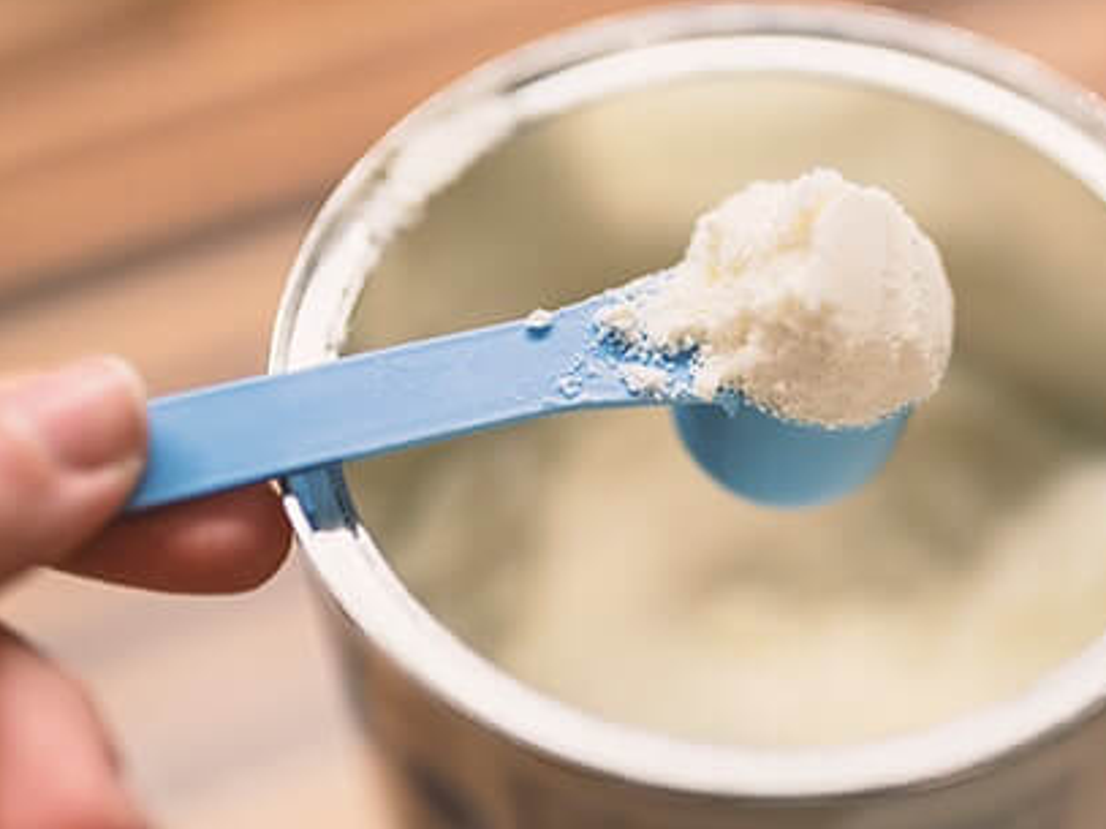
Find the true width of the mound of powder.
Options: 0.6 inches | 1.2 inches

1.2 inches

